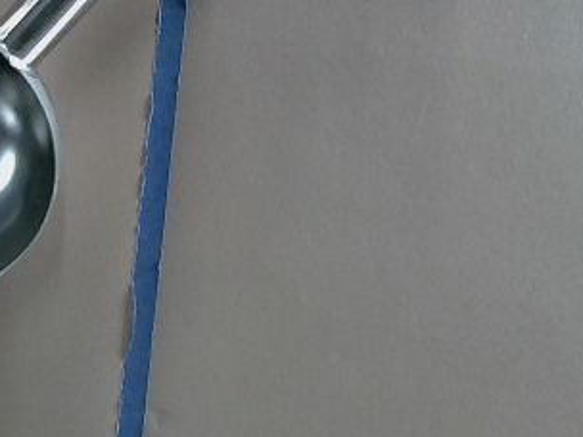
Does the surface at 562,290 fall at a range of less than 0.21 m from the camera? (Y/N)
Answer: N
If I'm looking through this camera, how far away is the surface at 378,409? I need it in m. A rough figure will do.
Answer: 0.36 m
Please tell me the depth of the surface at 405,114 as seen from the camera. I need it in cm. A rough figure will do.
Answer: 34 cm
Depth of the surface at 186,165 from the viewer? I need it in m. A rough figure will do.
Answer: 0.33 m
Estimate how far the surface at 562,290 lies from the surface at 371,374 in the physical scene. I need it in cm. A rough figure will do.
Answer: 8 cm
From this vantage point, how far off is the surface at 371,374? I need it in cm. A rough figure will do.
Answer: 35 cm
